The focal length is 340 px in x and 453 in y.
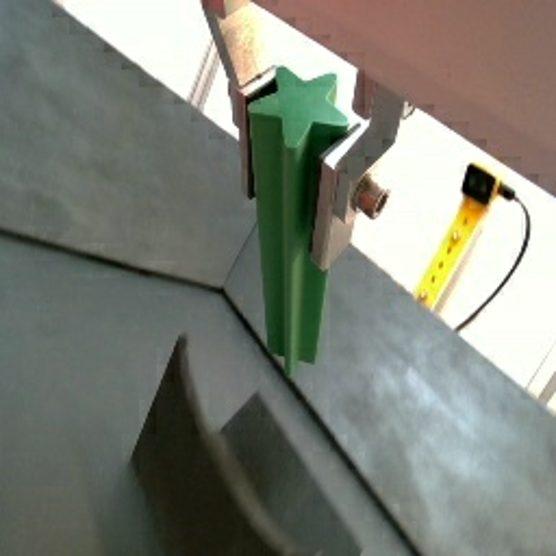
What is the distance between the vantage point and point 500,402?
1.258ft

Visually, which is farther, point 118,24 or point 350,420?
point 118,24

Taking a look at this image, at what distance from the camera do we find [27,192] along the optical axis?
328mm

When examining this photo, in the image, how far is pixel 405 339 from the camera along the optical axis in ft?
1.441

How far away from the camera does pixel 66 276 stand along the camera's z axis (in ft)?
1.073

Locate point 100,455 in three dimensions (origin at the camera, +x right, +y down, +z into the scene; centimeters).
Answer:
(-10.7, 8.2, 21.2)

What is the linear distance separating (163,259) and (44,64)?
0.656 ft

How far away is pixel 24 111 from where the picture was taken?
0.335 m

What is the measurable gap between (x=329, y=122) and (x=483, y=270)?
0.503 m

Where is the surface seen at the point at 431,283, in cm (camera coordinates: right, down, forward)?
(24.6, 0.3, 52.2)

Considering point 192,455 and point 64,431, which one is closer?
point 192,455

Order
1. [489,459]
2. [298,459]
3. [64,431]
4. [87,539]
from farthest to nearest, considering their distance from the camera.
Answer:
[489,459] → [298,459] → [64,431] → [87,539]

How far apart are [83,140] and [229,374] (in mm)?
254

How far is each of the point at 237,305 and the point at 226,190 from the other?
0.147 meters

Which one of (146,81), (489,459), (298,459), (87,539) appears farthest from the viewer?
(146,81)

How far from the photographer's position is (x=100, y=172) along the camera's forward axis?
38.8cm

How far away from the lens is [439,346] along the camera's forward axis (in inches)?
16.93

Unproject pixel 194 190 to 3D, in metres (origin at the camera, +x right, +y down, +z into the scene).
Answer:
(-0.112, -0.099, 0.494)

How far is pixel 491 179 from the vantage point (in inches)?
17.94

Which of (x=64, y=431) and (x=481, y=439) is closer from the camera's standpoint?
(x=64, y=431)

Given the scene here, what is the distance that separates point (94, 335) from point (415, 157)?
53.2cm

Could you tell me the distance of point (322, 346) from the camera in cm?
44.4

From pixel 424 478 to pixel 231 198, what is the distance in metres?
0.394
